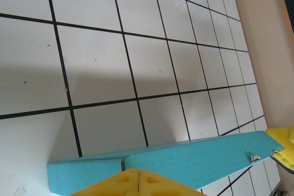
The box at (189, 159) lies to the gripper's right.
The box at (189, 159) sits 13 cm from the camera.
